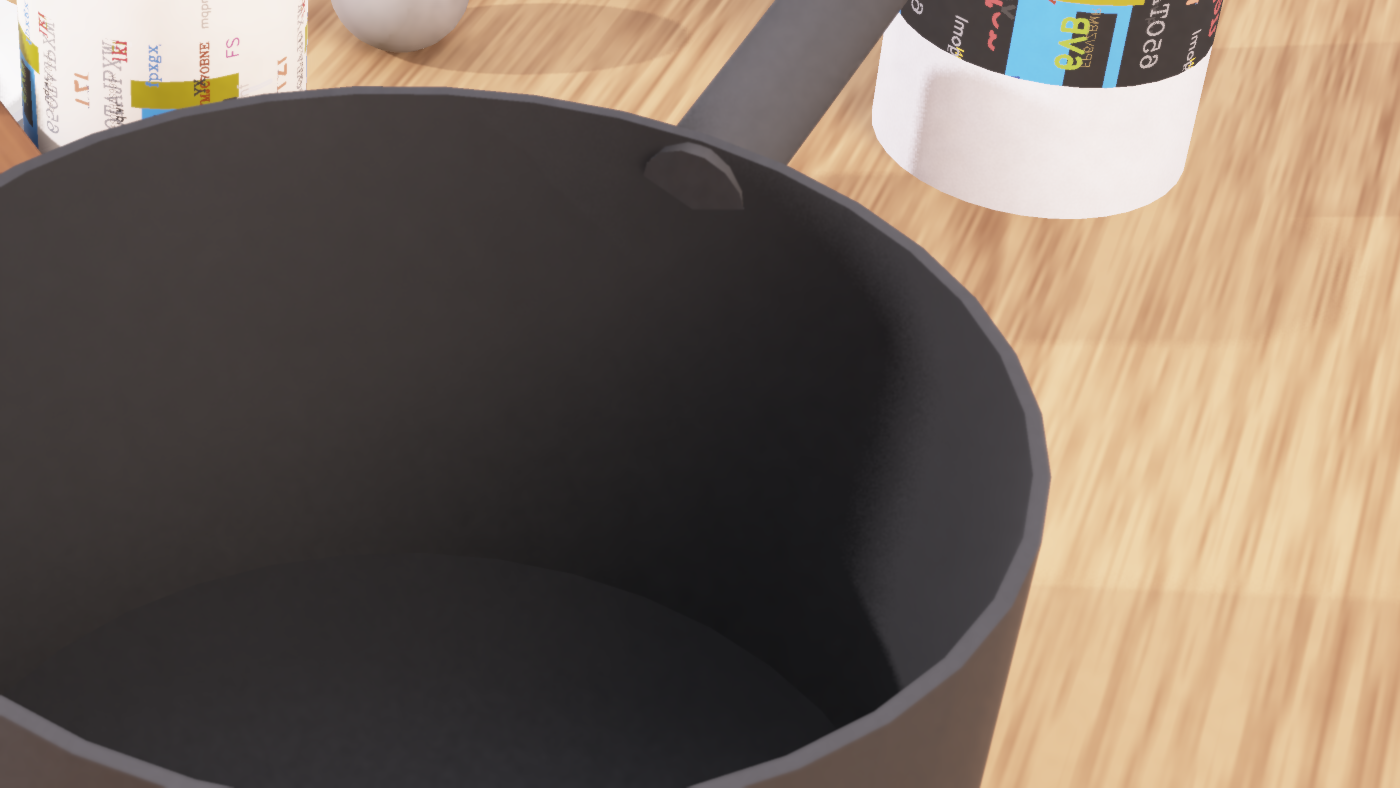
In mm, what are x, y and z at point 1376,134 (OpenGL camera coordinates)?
(193, 74, -792)

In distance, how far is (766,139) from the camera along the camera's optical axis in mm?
534

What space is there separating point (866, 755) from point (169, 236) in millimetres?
196

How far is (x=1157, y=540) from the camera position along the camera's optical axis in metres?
0.628

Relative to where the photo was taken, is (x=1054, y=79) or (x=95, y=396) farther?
(x=1054, y=79)

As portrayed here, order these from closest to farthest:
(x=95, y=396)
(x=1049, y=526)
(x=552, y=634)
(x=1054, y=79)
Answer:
(x=95, y=396), (x=552, y=634), (x=1049, y=526), (x=1054, y=79)

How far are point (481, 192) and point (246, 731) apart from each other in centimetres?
11.5

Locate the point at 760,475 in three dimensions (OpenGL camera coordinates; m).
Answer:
(0.012, -0.016, -0.554)

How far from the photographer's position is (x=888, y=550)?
0.529 m

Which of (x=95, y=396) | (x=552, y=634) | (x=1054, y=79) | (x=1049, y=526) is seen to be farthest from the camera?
(x=1054, y=79)

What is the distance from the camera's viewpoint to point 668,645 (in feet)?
1.891

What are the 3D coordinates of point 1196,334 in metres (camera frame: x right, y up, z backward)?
(0.125, 0.015, -0.698)

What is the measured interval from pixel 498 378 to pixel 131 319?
0.255 feet

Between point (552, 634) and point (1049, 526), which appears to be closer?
point (552, 634)

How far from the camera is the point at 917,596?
0.520 meters

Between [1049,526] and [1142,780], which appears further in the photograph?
[1049,526]

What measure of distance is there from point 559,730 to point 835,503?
0.236ft

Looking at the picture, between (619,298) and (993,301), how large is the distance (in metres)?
0.176

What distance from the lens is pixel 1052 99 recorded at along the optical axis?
2.349ft

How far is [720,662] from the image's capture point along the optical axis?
57.4 cm

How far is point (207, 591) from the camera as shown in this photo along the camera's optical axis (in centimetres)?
57.6

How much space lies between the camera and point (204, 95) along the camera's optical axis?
622mm

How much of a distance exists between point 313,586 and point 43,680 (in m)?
0.060
